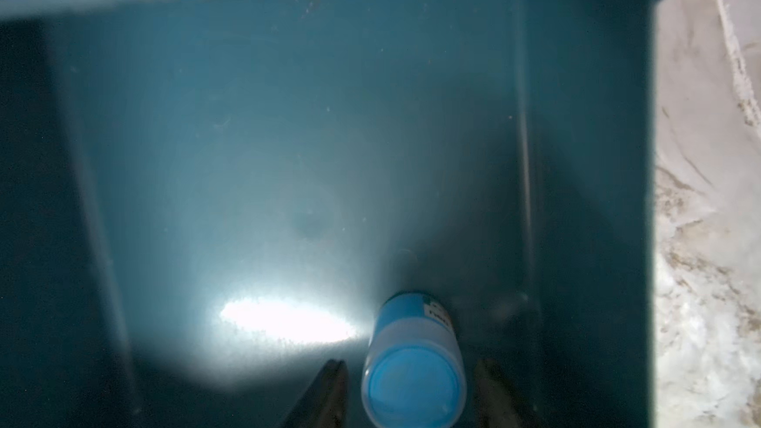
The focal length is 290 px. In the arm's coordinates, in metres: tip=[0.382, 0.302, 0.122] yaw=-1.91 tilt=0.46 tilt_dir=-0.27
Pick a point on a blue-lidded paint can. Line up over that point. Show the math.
Blue-lidded paint can: pixel (413, 389)
Spot straight below the gripper: (413, 373)
Gap right in the picture ~ 0.000 m
Gap up in the picture ~ -0.002 m
Picture right, in the arm's axes = (cos(yaw), sin(yaw)) = (cos(-1.91), sin(-1.91)) = (-0.333, -0.943)
Picture up, in the arm's axes = (-sin(yaw), cos(yaw)) = (0.943, -0.333)
Move = gap right * picture right + gap up * picture up = 0.000 * (-0.333, -0.943) + (-0.002) * (0.943, -0.333) = (-0.002, 0.001) m
New position = tip + move = (0.382, 0.302) + (-0.002, 0.001) = (0.380, 0.303) m
Length of the move = sqrt((-0.002)**2 + 0.001**2) = 0.002 m
Lined up before moving (within 0.02 m)? 0.002 < 0.02, so yes
